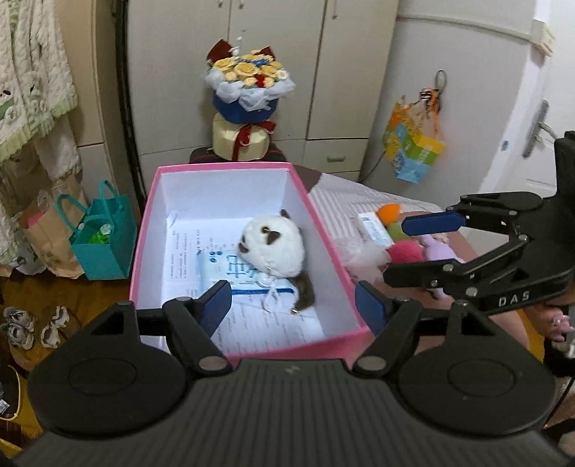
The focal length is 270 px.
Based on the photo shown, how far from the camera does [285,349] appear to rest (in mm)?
194

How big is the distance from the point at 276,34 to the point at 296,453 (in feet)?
3.428

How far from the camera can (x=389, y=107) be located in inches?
42.12

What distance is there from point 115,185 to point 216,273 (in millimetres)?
1026

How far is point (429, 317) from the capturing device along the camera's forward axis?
8.5 cm

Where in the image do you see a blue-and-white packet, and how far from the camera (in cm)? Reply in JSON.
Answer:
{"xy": [237, 276], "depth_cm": 34.5}

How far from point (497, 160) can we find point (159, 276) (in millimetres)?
903

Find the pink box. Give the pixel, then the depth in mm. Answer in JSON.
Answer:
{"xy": [316, 243], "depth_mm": 324}

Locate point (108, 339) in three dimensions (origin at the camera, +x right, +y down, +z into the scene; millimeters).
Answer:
(-53, 32, 63)

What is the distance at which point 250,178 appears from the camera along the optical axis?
0.409m

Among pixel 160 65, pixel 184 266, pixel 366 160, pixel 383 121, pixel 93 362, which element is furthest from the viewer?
pixel 366 160

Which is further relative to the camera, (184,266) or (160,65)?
(160,65)

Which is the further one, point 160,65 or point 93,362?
point 160,65

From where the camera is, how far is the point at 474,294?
12.1cm

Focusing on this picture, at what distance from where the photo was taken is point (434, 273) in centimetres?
15.2

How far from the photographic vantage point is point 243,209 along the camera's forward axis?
0.446 meters

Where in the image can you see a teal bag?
[101, 238]

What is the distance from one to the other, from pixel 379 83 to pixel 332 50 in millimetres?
286

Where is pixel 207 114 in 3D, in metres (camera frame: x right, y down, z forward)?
(-0.297, -0.438, 0.902)

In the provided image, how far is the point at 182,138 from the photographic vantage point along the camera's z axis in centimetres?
92.9

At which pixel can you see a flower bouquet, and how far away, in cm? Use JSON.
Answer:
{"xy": [248, 104], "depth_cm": 66.5}
